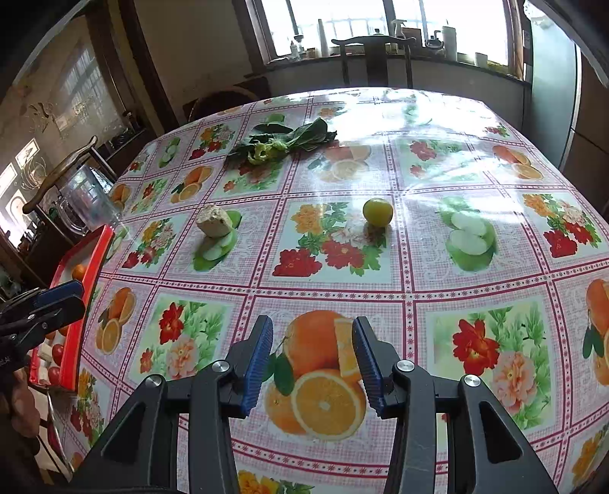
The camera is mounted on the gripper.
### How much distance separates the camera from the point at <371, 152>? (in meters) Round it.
0.27 m

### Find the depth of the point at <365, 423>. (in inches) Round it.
4 in

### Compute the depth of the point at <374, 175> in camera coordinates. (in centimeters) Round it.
25 cm

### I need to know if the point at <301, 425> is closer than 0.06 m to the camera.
No

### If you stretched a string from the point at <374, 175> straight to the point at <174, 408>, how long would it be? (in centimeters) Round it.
27 cm

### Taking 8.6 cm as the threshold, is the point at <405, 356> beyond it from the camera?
Yes

